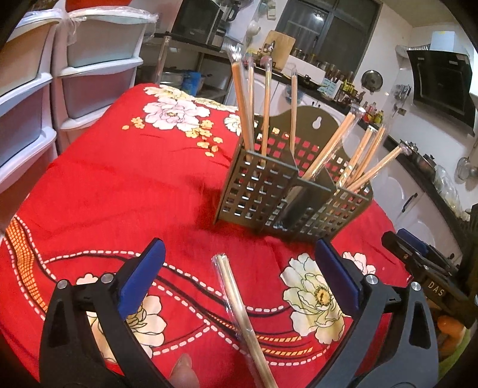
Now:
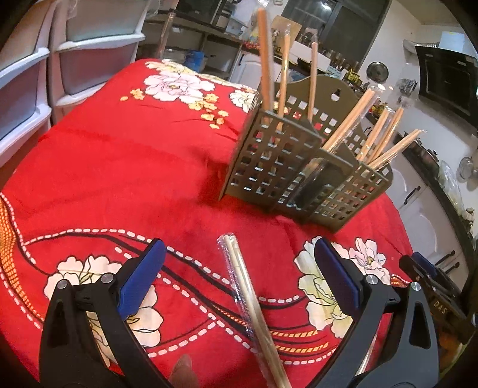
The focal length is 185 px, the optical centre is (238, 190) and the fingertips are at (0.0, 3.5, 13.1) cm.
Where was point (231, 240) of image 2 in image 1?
[223, 259]
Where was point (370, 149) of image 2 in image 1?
[353, 169]
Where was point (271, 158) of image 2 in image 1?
[255, 189]
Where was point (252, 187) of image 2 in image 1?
[242, 212]
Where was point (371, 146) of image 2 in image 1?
[354, 166]
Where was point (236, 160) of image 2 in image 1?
[225, 191]
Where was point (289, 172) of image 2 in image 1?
[272, 199]
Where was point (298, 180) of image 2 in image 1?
[281, 205]
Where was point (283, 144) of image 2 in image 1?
[265, 176]
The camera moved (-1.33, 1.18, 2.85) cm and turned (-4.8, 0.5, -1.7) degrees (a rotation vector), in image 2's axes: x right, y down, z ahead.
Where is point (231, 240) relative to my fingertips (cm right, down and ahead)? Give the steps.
In image 1: (223, 259)
Lens distortion: too large to triangulate
Estimated depth: about 16.0 cm
Right of the camera = (x - centre x) * depth / focal length = (231 - 238) * 16.0 / 185 = -0.6 cm
Down from the camera = (y - centre y) * depth / focal length = (240 - 190) * 16.0 / 185 = 4.3 cm
Offset = (right, down, depth) - fingertips = (-0.6, 4.3, 16.0) - (0.0, 3.5, 13.1) = (-0.6, 0.8, 2.9) cm
Between the fingers? no
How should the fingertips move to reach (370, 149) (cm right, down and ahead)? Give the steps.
In image 1: (353, 169)
Lens distortion: too large to triangulate
Estimated depth: about 19.4 cm
Right of the camera: about 17.4 cm
Down from the camera: about -5.5 cm
Offset = (right, down, depth) - fingertips = (17.4, -5.5, 19.4) - (0.0, 3.5, 13.1) = (17.4, -9.0, 6.3) cm
Between the fingers? no
